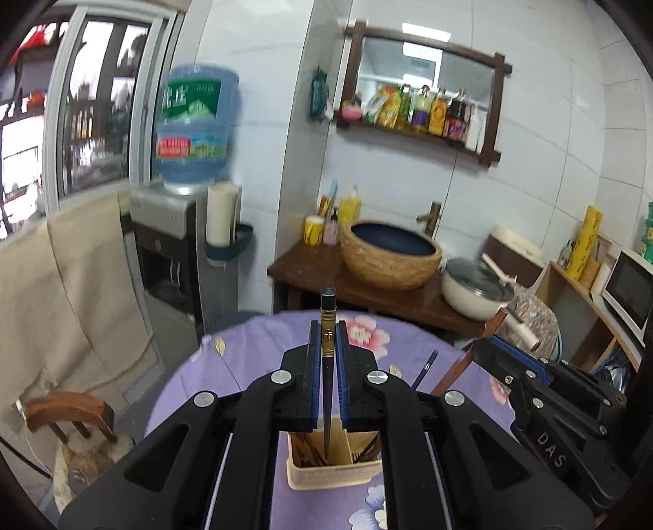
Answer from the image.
- true distance point 192,232 to point 439,223 (centimetres): 100.5
- true distance point 338,197 to point 432,116 (centimetres): 57.7
- true distance point 309,154 to point 494,184 (centimetres): 83.6
- deeper of point 338,197 and point 432,116: point 338,197
- estimated depth of point 439,223 (centimetres): 107.0
- farther object (point 192,232 | point 494,184): point 494,184
